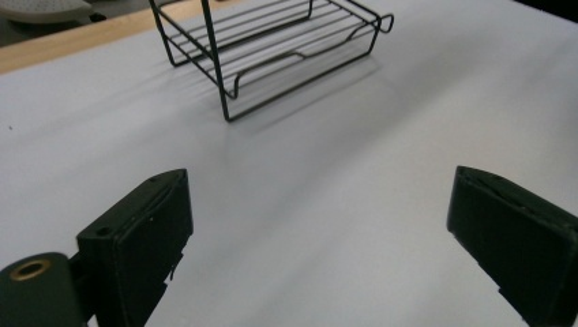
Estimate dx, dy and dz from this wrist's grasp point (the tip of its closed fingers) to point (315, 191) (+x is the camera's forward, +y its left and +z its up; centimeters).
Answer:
(11.3, -1.0, -1.4)

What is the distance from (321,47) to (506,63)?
0.223 m

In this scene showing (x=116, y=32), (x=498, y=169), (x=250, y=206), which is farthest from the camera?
(x=116, y=32)

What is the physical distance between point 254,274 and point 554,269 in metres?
0.154

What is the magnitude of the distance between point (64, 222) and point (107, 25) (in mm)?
308

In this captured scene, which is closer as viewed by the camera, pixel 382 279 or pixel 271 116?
pixel 382 279

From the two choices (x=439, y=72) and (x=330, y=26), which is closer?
(x=439, y=72)

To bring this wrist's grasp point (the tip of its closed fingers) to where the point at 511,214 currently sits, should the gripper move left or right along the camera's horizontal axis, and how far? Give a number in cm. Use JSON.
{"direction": "right", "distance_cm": 4.3}

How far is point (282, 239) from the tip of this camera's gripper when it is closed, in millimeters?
99

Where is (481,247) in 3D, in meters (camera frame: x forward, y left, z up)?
(0.079, -0.052, -0.023)

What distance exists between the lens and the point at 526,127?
0.283 meters

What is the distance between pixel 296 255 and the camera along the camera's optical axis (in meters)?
0.194

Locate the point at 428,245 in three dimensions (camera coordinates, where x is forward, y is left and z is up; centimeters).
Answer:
(20.3, -9.6, -5.7)

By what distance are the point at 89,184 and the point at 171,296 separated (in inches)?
4.34

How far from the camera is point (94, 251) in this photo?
59 mm

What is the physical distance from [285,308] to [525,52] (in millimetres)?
424

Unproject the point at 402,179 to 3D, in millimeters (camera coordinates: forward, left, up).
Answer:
(238, -91, -12)

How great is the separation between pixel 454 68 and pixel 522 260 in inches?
13.07

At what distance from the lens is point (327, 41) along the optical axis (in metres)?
0.361

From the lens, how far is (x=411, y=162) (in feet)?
0.814

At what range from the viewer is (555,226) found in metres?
0.060

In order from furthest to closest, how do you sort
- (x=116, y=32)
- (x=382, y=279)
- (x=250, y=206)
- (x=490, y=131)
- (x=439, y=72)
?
1. (x=116, y=32)
2. (x=439, y=72)
3. (x=490, y=131)
4. (x=250, y=206)
5. (x=382, y=279)

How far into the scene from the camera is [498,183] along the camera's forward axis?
0.078m

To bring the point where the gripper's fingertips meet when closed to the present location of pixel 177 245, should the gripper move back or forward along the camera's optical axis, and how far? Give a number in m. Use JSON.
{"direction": "back", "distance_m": 0.031}

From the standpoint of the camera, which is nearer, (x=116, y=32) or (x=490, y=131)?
(x=490, y=131)

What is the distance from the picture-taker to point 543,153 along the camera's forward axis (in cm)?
26.3

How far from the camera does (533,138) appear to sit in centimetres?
27.4
